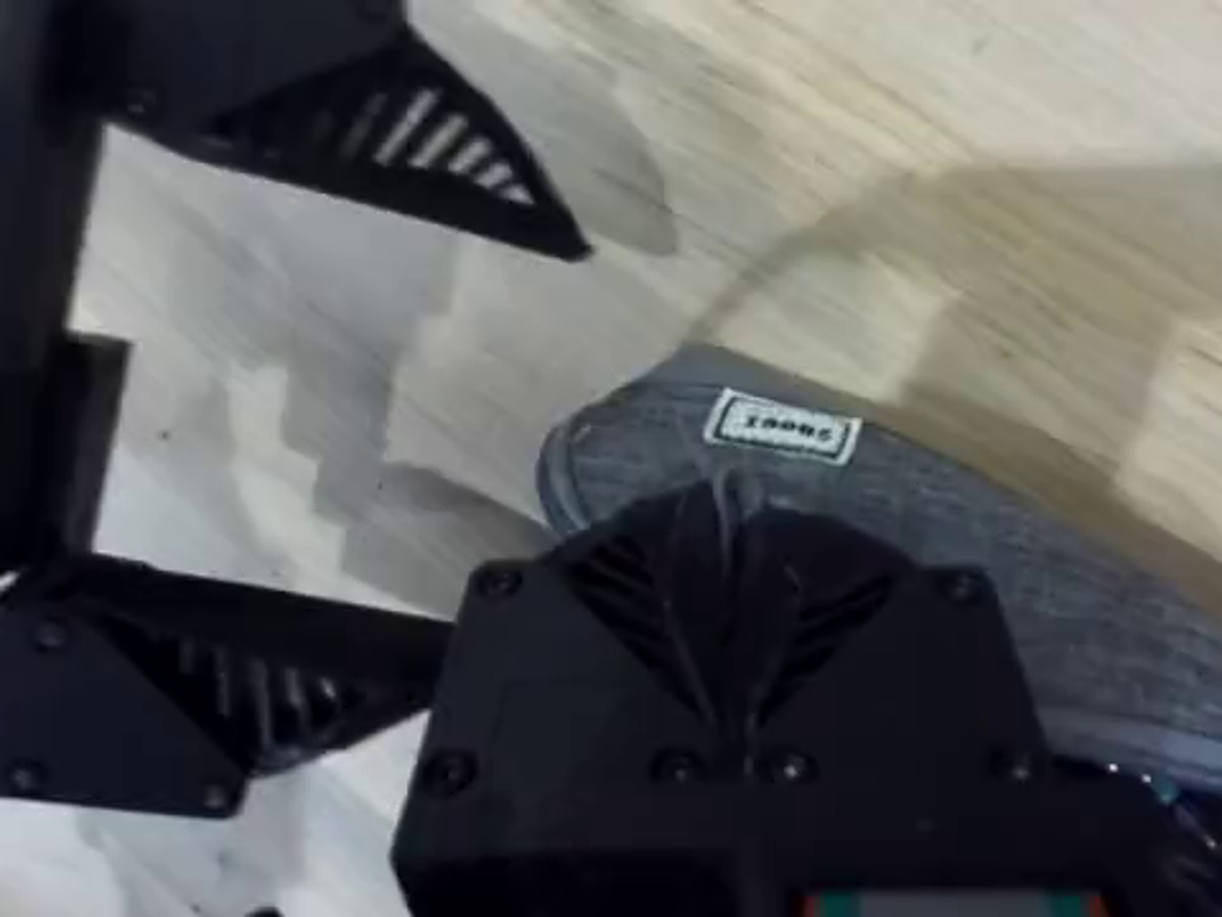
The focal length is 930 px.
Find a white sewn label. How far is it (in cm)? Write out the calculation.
Pixel: (780, 426)
Opposite edges: (708, 413), (856, 440)
Size in the image = √((856 − 708)² + (440 − 413)²) = 150 px
Physical size ≈ 3.4 cm
Distance = focal length × physical size / size in the image = 930 × 3.4 / 150 = 21.1 cm
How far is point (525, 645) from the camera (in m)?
0.150
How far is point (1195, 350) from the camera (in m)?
0.246
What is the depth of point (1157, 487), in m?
0.253
